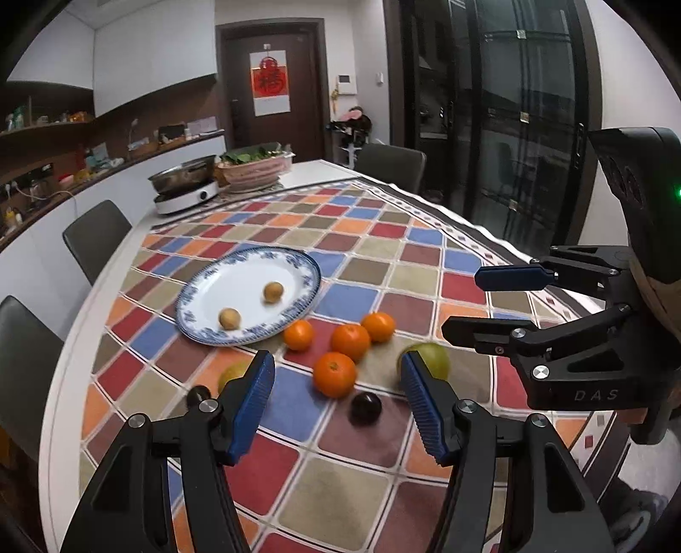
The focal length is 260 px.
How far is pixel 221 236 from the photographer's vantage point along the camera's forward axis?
529 mm

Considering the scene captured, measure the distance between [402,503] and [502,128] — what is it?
5.109 ft

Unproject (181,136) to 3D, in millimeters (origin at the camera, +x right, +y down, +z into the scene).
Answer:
(-1224, -1196, 1526)

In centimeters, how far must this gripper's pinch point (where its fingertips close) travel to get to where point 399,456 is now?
12.1

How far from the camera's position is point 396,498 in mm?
146

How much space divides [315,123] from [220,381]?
8.458 feet

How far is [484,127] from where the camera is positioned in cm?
109.2

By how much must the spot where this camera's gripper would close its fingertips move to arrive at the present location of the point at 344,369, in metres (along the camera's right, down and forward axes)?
(0.006, 0.034, 0.086)

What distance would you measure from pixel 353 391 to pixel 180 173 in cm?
80.1

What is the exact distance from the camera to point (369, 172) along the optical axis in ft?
2.985

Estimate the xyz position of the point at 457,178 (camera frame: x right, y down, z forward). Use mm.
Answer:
(790, -734, 1489)

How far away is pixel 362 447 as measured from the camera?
0.185 metres

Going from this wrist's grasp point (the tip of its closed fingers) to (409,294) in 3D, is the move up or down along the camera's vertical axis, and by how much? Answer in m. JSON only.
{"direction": "up", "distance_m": 0.028}

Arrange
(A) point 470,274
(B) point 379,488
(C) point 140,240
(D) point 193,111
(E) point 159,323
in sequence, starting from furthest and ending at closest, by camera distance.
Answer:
1. (D) point 193,111
2. (C) point 140,240
3. (A) point 470,274
4. (E) point 159,323
5. (B) point 379,488

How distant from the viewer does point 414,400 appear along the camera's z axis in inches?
3.77

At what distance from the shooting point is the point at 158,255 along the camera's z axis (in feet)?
1.611

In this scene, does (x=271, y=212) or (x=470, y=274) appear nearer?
(x=470, y=274)

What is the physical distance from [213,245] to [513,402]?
55.9cm

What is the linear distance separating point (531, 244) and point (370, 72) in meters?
1.839

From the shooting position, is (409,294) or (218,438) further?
(409,294)

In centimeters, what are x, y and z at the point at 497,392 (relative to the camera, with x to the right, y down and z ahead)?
(15.7, 10.2, 20.8)

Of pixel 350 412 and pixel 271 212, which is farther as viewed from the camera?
pixel 271 212

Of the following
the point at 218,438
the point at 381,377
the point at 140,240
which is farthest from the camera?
the point at 140,240

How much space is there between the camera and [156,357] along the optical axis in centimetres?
26.5

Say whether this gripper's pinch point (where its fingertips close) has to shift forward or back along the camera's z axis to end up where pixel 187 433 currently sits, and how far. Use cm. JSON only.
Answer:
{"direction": "back", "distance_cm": 7.0}

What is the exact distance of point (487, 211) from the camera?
131.8 cm

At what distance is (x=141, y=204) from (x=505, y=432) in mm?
2212
